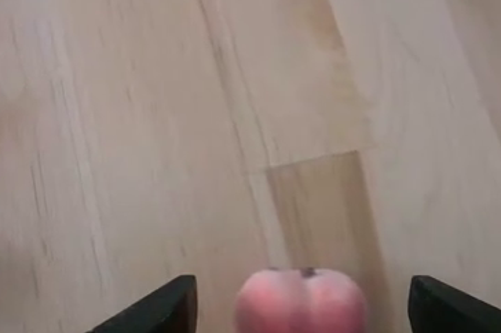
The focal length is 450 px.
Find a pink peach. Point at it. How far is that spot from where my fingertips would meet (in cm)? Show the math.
Where the fingertips would meet: at (312, 299), depth ≈ 11.0 cm
Pink peach: at (300, 324), depth ≈ 10.6 cm
Ahead = object depth - fingertip depth = 10.6 - 11.0 = -0.4 cm
Right of the fingertips ≈ -0.3 cm
Down from the fingertips ≈ 0.5 cm
Distance = √(ahead² + right² + down²) = √((-0.4)² + (-0.3)² + 0.5²) = 0.7 cm
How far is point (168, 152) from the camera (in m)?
0.13
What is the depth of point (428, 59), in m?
0.16
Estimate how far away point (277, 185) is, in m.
0.14
